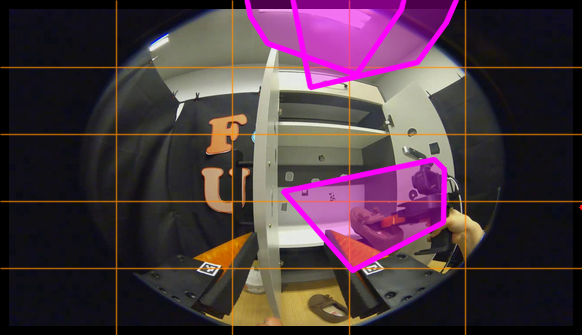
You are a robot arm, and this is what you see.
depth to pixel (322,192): 0.722 m
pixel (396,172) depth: 0.482 m
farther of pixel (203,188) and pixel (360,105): pixel (203,188)
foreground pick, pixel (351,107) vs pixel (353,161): pixel (351,107)
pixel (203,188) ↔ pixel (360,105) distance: 1.119 m
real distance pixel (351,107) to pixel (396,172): 0.411 m
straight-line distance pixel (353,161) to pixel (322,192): 0.278 m
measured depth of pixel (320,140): 0.646 m
